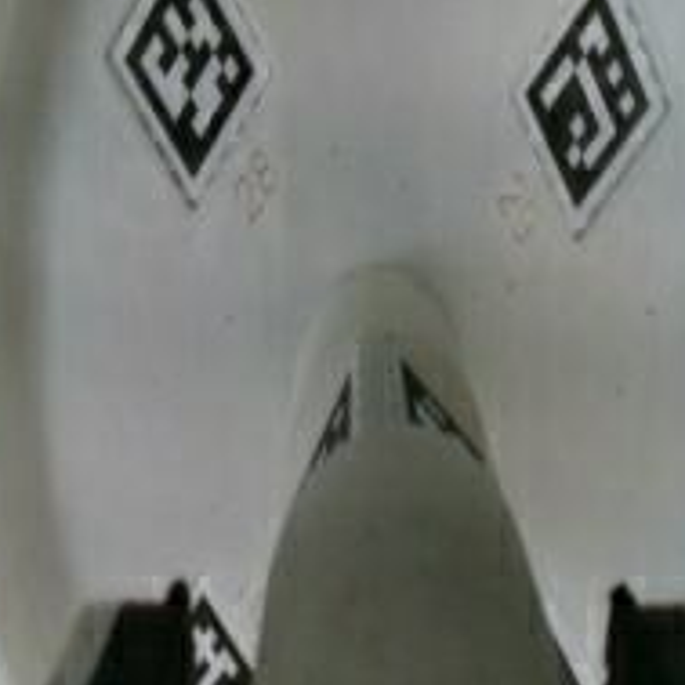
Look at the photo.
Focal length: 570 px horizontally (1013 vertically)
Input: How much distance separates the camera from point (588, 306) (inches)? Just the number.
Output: 5.3
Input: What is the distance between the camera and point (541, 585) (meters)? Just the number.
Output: 0.147
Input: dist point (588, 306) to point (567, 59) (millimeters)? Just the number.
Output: 33
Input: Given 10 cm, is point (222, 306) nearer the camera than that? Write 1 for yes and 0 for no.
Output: 0
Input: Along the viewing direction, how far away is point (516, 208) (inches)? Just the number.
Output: 5.1
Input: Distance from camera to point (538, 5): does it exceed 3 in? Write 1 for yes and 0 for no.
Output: 1
